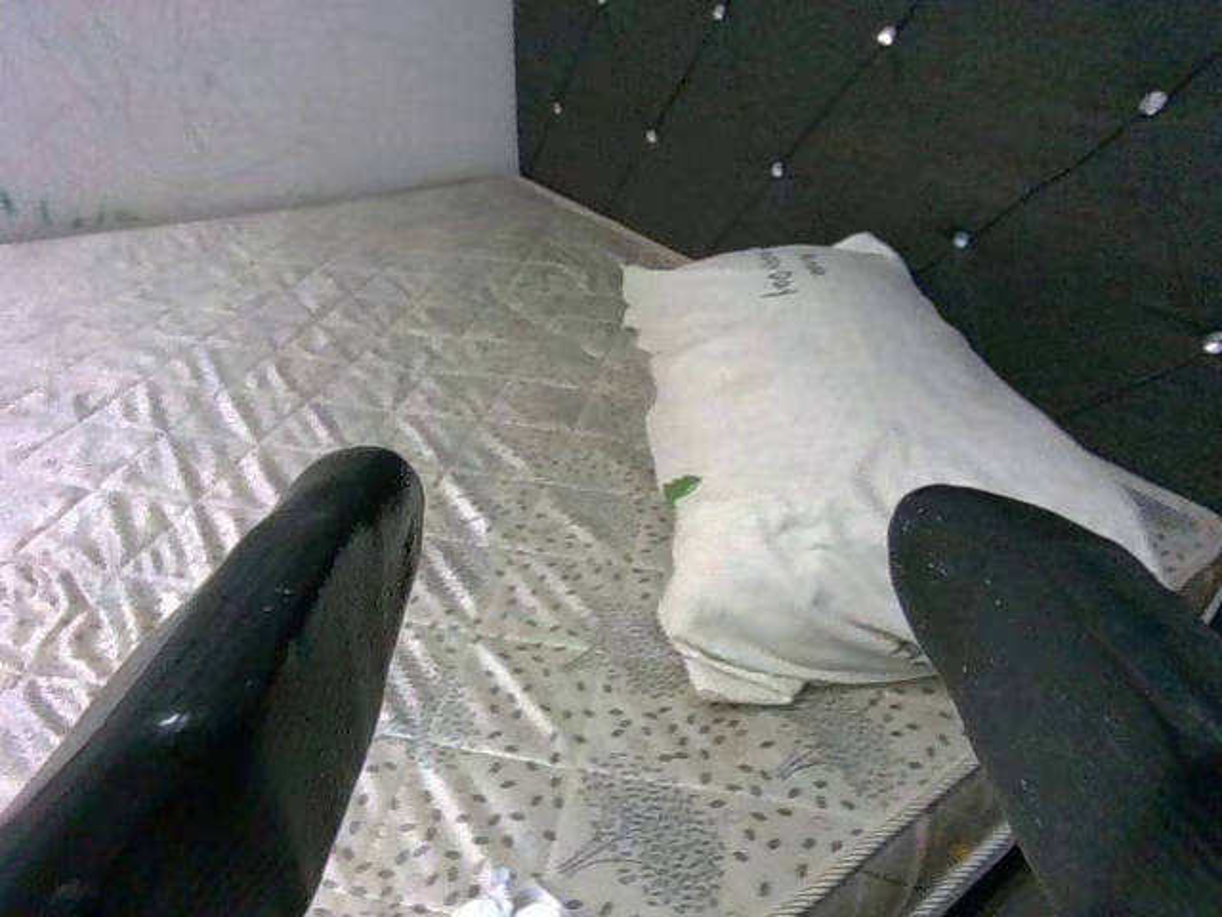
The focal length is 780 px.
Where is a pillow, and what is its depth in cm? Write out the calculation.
Location: (821, 396)
Endpoints: (664, 491), (1063, 433)
Size in pixels = √((1063 - 664)² + (491 - 433)²) = 403 px
Physical size ≈ 29.4 cm
Distance from the camera = focal length × physical size / size in pixels = 780 × 29.4 / 403 = 56.9 cm
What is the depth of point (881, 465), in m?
0.534
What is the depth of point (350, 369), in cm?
87.8
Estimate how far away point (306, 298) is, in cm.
102.9
